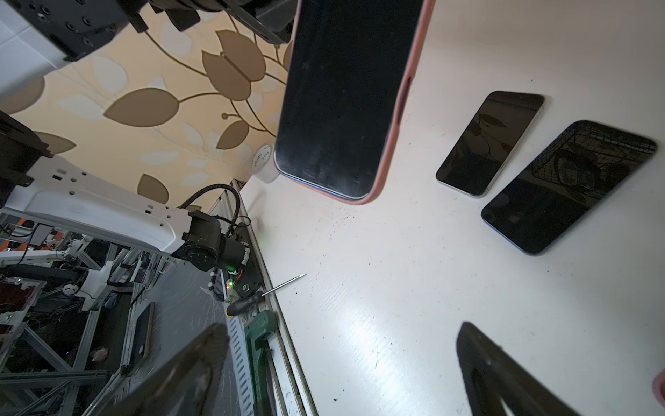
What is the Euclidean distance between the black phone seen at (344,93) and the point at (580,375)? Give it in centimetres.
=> Approximately 28.3 centimetres.
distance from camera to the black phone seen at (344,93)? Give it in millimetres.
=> Approximately 122 millimetres.
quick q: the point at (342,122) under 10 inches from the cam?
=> Yes.
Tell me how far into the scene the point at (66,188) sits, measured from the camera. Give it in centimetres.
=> Approximately 32.1 centimetres.
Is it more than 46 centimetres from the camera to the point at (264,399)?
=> No.
